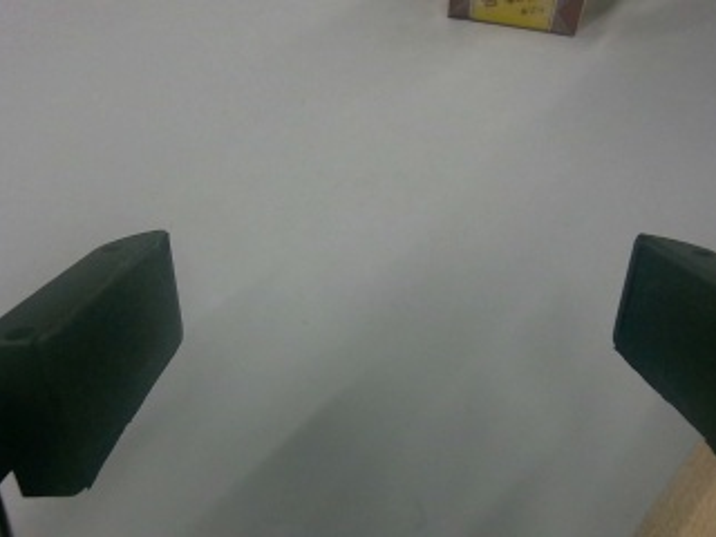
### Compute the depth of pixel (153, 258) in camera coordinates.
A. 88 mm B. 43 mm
A.

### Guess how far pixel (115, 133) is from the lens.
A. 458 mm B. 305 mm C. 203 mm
C.

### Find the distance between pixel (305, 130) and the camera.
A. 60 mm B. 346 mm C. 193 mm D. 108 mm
C.

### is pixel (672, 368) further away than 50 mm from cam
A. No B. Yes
B.

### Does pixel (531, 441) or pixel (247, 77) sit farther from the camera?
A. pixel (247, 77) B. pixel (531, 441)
A.

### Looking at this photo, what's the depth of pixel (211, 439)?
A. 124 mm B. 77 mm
A.

